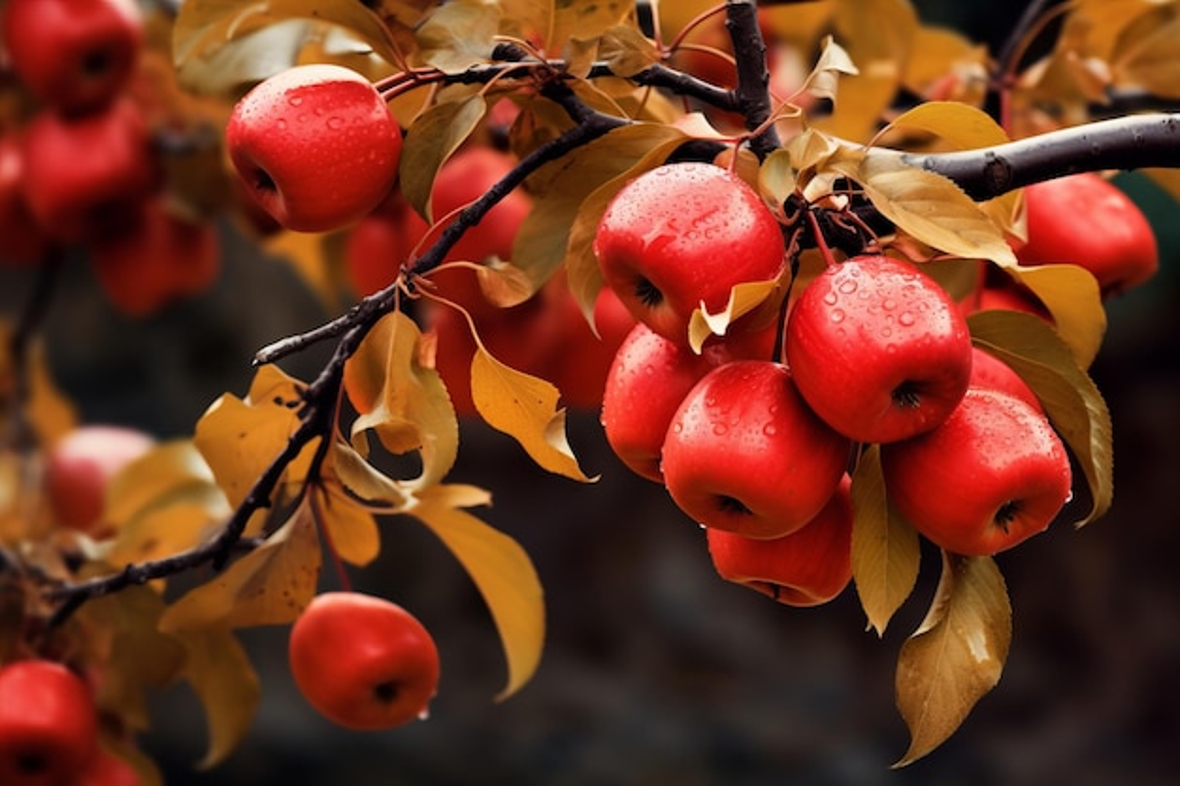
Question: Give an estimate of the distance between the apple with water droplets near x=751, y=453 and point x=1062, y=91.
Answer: 49.1 centimetres

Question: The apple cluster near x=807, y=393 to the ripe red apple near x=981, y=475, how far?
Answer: 7.2 centimetres

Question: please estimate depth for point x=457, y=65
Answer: 101.0 centimetres

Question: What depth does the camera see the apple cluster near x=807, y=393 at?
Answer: 91.2 centimetres

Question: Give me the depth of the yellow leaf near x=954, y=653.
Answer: 94.5 centimetres

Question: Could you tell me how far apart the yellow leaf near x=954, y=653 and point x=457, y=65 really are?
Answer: 31.2 centimetres

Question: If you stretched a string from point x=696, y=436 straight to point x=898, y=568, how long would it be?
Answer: 9.9 centimetres

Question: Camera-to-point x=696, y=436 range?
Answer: 91.4 centimetres

